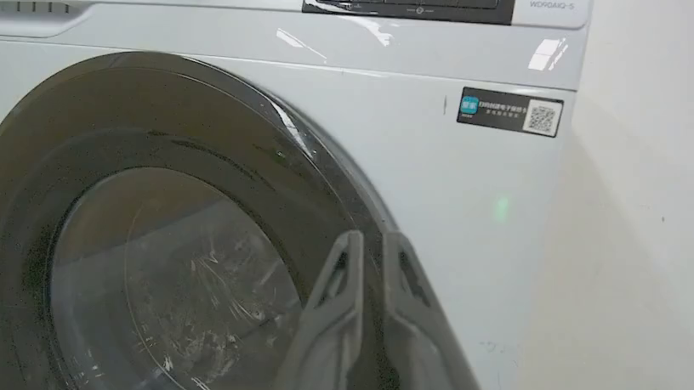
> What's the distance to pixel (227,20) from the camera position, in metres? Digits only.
0.36
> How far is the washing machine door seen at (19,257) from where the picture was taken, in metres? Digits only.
0.42
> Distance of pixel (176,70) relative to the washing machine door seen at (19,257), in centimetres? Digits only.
27
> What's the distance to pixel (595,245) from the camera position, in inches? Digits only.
27
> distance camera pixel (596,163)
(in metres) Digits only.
0.67
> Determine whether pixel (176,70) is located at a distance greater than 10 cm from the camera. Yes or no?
yes
